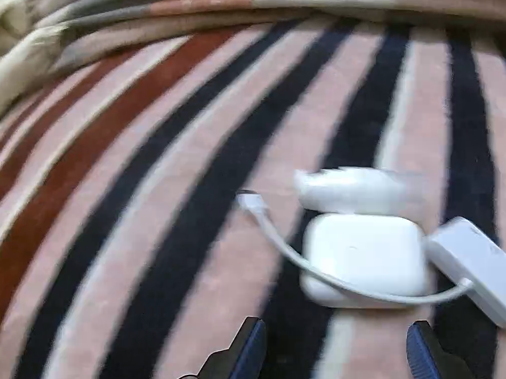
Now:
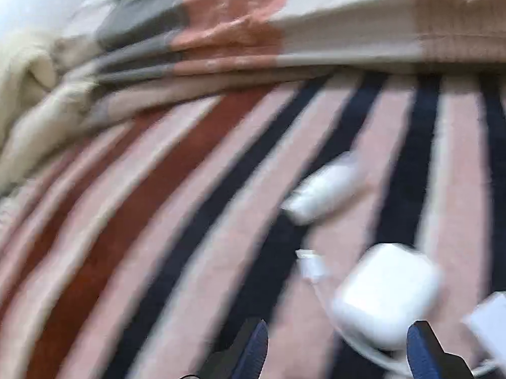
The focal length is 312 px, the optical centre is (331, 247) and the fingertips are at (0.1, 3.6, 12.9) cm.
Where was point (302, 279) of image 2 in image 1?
[257, 186]
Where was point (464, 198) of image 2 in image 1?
[427, 123]
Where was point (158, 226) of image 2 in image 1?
[117, 148]
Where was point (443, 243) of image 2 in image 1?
[403, 156]
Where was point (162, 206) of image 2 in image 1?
[123, 131]
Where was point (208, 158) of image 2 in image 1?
[173, 87]
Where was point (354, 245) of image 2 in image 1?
[312, 154]
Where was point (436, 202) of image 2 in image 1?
[398, 123]
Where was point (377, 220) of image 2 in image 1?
[336, 135]
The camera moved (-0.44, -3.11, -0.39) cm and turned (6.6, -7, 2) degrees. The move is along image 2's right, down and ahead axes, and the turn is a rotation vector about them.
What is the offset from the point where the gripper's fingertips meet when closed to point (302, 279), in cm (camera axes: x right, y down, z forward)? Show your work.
Same point in image 1: (257, 186)
Lens distortion: small
Corrected for the turn = (257, 186) rotated by (-6.6, 7, -2) degrees = (296, 225)
Disparity in y = 225 - 279 = -54 px
Pixels from centre = 225 - 247 = -22 px
Depth = (focal length * move down - pixels from centre * move ahead) / disparity = (312 * (-3.11) - (-22) * (-0.39)) / (-54) = (-970.32 - 8.58) / (-54) = -978.9 / (-54) = 18.1 cm
Right of the camera = (x - centre x) * depth / focal length = (302 - 331) * 18.1 / 312 = -1.7 cm
Down from the camera = (y - centre y) * depth / focal length = (279 - 247) * 18.1 / 312 = 1.9 cm
Offset = (right, down, depth) - fingertips = (-1.7, 1.9, 18.1) - (0.1, 3.6, 12.9) = (-1.8, -1.7, 5.2) cm
Between the fingers? no
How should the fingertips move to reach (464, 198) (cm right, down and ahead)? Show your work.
Same point in image 1: (427, 123)
Lens distortion: too large to triangulate
Depth ≈ 19.4 cm
Right of the camera ≈ 8.9 cm
Down from the camera ≈ -3.3 cm
Offset = (right, down, depth) - fingertips = (8.9, -3.3, 19.4) - (0.1, 3.6, 12.9) = (8.8, -6.9, 6.5) cm
Between the fingers? no
